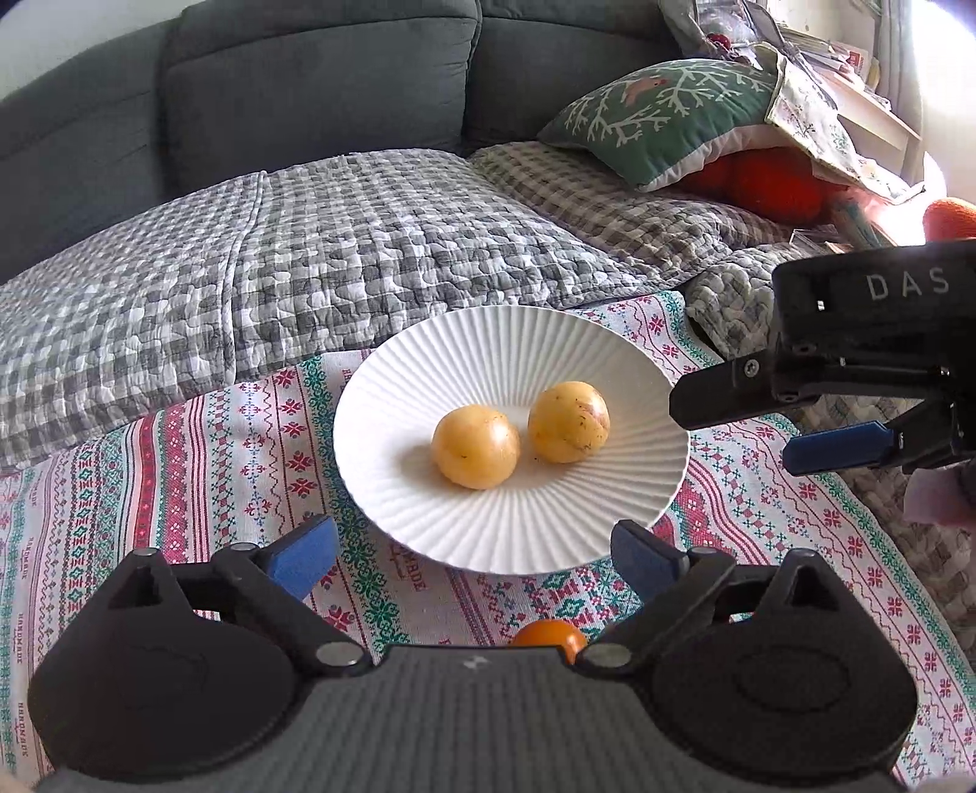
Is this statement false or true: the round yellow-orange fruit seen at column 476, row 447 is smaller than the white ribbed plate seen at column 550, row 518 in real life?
True
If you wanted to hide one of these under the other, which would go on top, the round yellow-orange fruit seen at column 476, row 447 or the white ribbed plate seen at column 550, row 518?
The white ribbed plate
